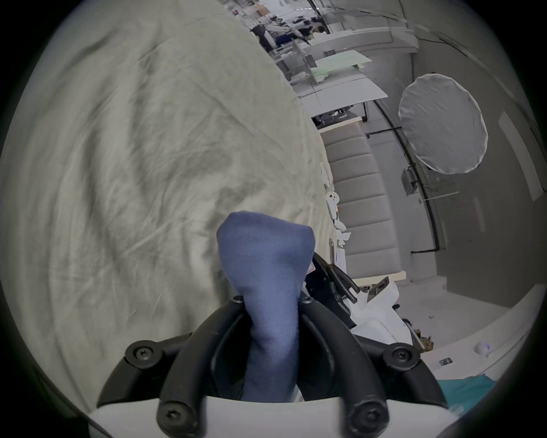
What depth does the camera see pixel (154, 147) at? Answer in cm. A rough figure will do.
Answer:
About 10 centimetres
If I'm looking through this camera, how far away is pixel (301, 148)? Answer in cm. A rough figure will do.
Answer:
About 52 centimetres
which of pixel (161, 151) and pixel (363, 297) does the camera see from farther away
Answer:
Pixel (363, 297)
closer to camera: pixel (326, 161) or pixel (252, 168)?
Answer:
Pixel (252, 168)
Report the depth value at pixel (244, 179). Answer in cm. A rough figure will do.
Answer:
About 20 centimetres
